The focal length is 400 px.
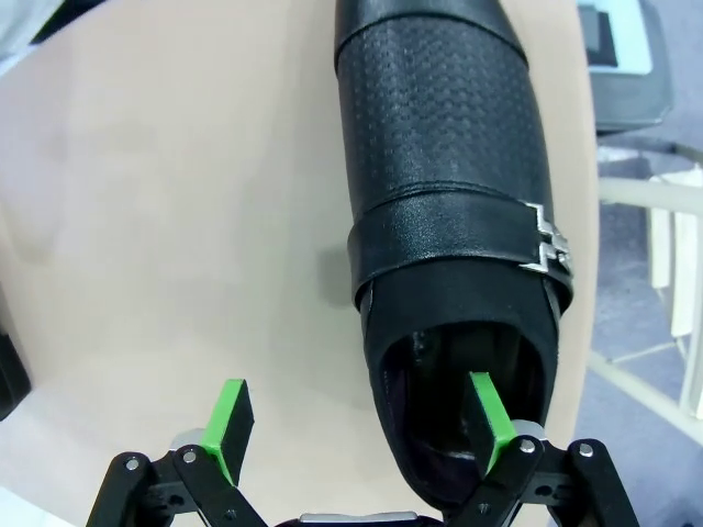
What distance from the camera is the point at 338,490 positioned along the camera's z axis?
273 millimetres

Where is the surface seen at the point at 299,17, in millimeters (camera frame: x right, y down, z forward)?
(-26, -128, 171)

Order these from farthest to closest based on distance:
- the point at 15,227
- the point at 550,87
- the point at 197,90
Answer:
1. the point at 15,227
2. the point at 197,90
3. the point at 550,87

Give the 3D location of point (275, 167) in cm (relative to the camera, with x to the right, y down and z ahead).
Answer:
(-3.9, -5.4, 19.9)

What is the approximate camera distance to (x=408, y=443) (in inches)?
5.53

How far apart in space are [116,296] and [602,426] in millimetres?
1570

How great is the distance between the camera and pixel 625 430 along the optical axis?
1.197 metres

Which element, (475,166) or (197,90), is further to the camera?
(197,90)

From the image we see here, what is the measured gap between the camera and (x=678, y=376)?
3.571 feet

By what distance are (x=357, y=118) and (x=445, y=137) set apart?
0.035m

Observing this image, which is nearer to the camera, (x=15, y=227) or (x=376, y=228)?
(x=376, y=228)

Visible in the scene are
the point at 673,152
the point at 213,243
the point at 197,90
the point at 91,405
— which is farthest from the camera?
the point at 673,152

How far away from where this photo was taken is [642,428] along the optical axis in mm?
1184

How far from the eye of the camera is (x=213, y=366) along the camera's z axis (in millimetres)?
250

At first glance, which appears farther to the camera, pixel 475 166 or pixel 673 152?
pixel 673 152

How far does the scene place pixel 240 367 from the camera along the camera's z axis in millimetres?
246

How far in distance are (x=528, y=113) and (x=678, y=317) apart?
2.674 feet

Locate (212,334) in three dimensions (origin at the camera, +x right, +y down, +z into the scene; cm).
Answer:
(-8.8, 4.0, 24.1)

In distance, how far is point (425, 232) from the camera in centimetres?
11.7

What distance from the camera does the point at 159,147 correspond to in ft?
0.673

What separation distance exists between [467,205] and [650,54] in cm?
69.1

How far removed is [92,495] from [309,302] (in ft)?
1.418

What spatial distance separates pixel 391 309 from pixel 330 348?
4.77 inches
